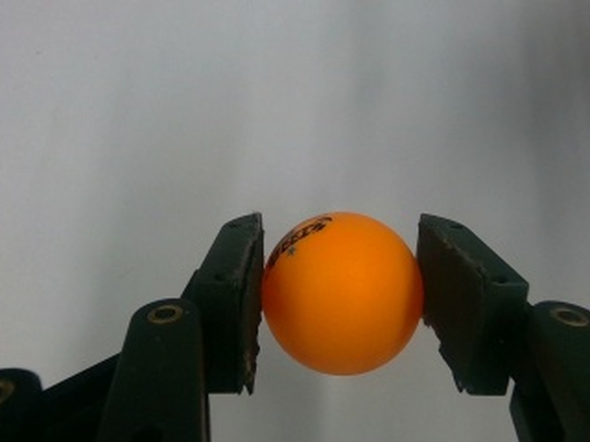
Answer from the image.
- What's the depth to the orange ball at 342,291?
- 0.073 metres
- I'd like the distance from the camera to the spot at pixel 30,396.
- 0.054 metres
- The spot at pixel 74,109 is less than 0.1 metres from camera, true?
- no
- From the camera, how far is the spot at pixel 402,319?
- 0.077 metres
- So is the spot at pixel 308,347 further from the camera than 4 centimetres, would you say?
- yes
